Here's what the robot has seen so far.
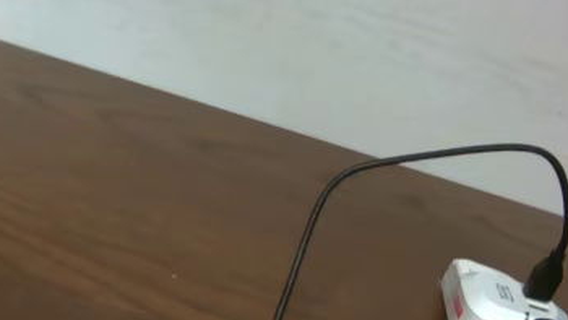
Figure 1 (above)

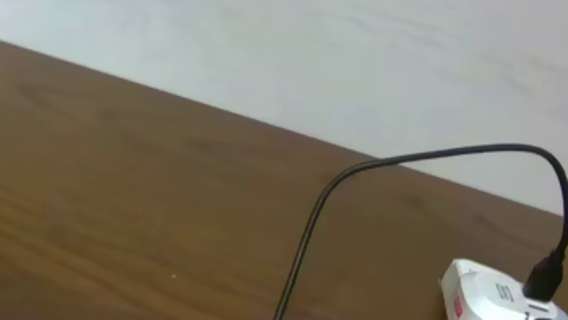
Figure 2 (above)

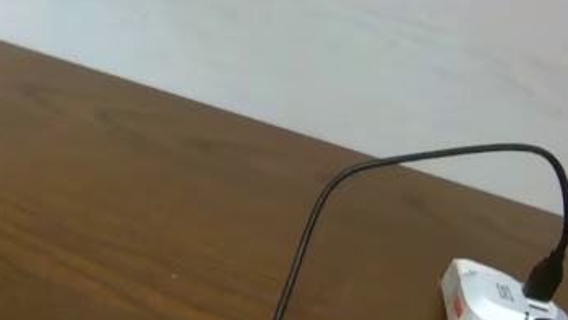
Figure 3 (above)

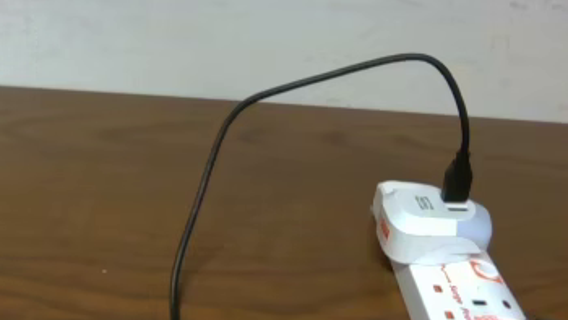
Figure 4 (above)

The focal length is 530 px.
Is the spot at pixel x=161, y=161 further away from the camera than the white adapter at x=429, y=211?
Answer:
Yes
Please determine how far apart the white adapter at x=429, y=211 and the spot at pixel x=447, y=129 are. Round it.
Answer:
0.25 meters
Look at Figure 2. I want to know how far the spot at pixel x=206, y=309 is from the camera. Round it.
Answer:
0.33 meters
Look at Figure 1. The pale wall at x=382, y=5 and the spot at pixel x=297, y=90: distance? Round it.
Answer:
0.13 meters
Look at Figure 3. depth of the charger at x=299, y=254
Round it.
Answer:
0.41 meters
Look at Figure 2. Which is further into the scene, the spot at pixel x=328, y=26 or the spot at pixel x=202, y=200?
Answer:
The spot at pixel x=328, y=26
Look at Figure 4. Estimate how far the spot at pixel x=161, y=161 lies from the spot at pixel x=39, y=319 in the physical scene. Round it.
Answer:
0.20 meters
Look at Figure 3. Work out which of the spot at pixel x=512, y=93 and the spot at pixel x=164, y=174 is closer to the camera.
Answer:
The spot at pixel x=164, y=174
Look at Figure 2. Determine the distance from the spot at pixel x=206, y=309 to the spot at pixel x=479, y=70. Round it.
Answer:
0.40 meters
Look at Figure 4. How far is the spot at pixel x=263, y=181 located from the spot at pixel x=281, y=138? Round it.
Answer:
0.08 meters
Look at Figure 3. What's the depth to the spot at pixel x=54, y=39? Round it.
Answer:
0.63 meters
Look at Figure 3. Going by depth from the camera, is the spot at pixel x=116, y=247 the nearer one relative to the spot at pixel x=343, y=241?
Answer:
Yes
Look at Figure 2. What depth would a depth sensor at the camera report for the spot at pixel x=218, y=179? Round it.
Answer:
0.48 meters
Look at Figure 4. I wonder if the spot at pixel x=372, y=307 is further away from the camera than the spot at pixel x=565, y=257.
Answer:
No
